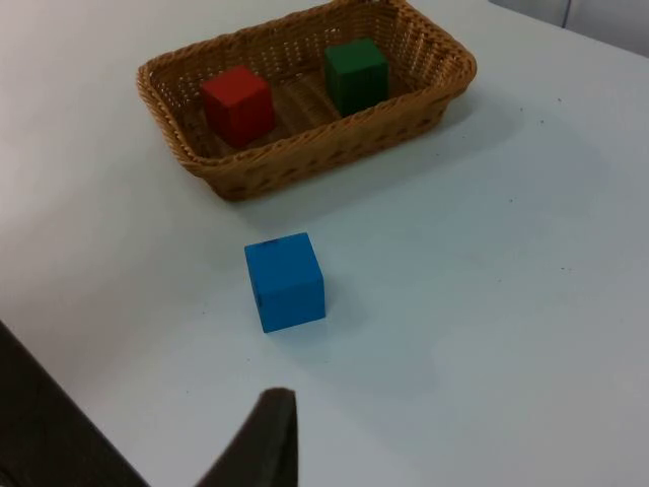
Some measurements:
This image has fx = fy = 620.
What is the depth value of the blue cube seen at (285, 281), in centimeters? approximately 44.1 cm
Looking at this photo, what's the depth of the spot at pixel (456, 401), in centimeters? approximately 42.9 cm
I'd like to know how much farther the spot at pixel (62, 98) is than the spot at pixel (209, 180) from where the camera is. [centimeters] approximately 15.6 cm
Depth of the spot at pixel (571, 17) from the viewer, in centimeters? approximately 75.8 cm
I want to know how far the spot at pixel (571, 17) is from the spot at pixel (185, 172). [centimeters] approximately 50.9 cm
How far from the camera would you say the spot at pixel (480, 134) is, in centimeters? approximately 61.6 cm
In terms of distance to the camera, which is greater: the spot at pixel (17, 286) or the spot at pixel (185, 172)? the spot at pixel (185, 172)
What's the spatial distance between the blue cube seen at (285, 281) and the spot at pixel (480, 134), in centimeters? approximately 28.9 cm
